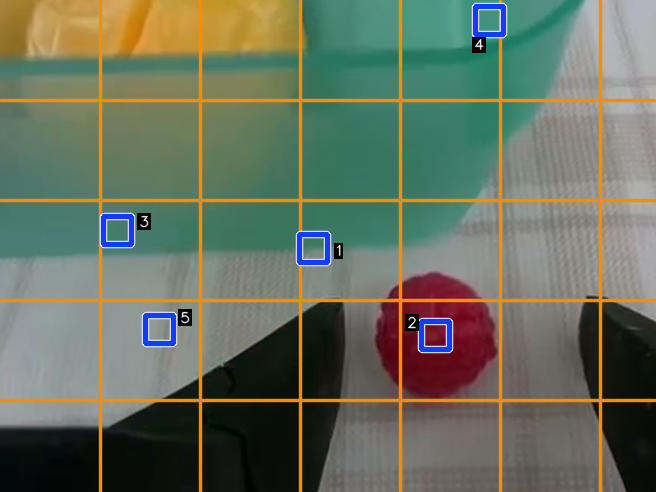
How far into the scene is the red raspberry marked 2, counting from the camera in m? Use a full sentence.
Relative to the camera, the red raspberry marked 2 sits at a depth of 0.10 meters.
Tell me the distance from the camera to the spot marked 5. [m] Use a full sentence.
The distance from the camera to the spot marked 5 is 0.12 meters.
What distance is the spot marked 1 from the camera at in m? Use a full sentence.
Measured from the camera, the spot marked 1 is 0.12 meters away.
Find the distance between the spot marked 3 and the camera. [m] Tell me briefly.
The spot marked 3 is at a depth of 0.11 meters.
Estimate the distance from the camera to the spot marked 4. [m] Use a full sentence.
From the viewpoint of this photo, the spot marked 4 is 0.14 meters away.
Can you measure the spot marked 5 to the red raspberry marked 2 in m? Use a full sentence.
Measured in 3D, the distance from the spot marked 5 to the red raspberry marked 2 is 0.06 meters.
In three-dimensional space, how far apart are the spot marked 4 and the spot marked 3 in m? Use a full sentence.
The actual distance between the spot marked 4 and the spot marked 3 is close to 0.10 meters.
